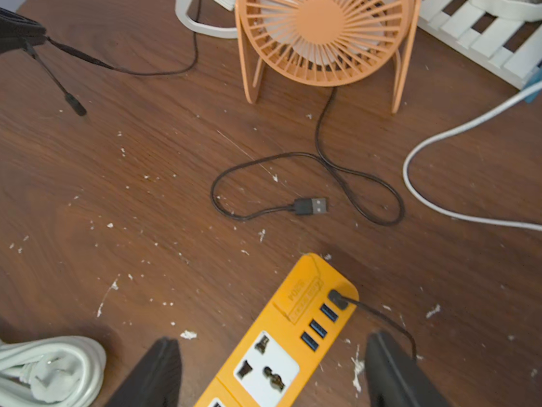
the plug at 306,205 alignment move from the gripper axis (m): right by 0.04; down by 0.06
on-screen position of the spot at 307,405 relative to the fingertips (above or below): below
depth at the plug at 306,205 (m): 0.27
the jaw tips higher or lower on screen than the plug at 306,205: lower
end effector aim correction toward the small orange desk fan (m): right by 0.05; up by 0.08
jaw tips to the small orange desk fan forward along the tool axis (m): 0.20
